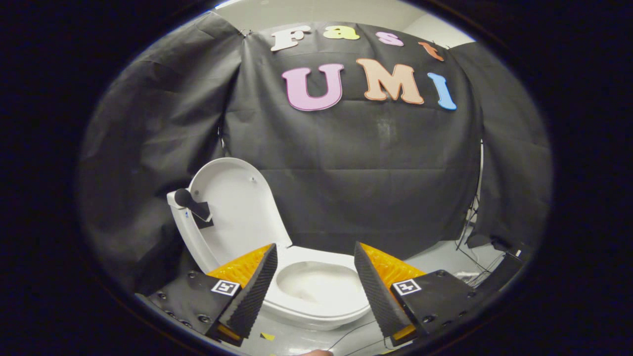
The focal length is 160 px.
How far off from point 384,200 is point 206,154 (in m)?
0.864

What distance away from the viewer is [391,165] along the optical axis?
0.682m

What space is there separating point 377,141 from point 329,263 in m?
0.592

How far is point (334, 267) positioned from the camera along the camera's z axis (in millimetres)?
436

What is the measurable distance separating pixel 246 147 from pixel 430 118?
0.952 m

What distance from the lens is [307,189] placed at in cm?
75.8

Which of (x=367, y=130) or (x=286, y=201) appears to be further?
(x=286, y=201)

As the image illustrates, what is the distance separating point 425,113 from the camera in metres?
0.607

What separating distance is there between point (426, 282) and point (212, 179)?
47.7 centimetres

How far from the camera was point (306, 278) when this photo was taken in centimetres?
44.3

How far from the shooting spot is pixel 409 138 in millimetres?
647

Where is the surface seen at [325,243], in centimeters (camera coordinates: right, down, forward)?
(2.7, 35.5, 80.7)

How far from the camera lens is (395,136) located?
654 millimetres

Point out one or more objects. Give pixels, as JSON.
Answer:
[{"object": "lid", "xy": [232, 207]}, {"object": "bowl", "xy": [316, 291]}]

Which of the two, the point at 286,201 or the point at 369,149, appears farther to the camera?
the point at 286,201

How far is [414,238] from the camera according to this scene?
0.762 m

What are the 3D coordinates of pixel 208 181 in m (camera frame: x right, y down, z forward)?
(-0.297, -0.009, 0.359)

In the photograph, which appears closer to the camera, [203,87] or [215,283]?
[215,283]
